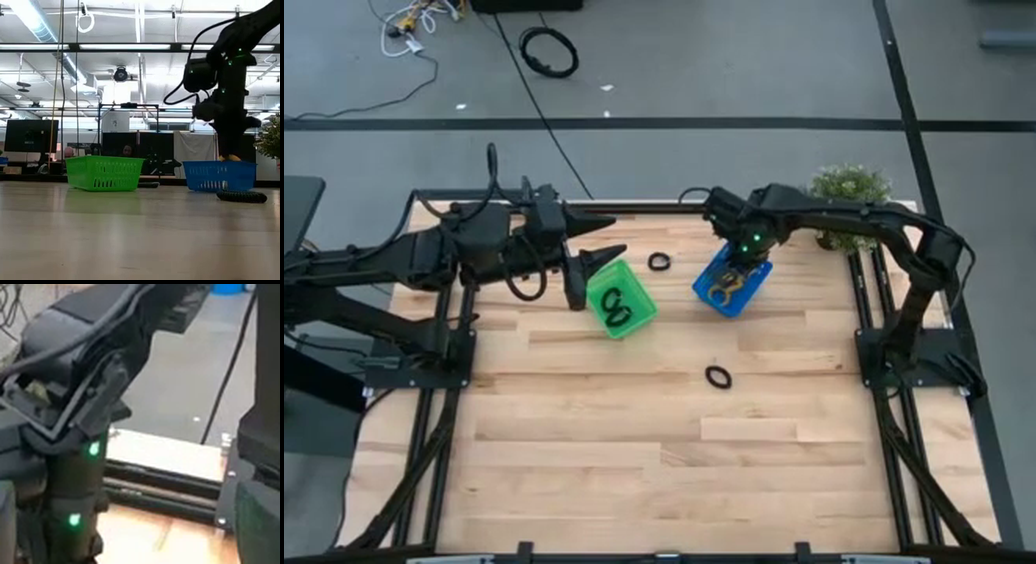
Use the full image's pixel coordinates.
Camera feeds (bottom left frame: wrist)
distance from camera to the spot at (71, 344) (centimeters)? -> 34.8
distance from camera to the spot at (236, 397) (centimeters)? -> 294.3
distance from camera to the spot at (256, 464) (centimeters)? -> 68.2
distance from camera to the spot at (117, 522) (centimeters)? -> 72.8
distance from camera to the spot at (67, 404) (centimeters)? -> 35.6
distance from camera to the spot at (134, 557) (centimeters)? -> 67.5
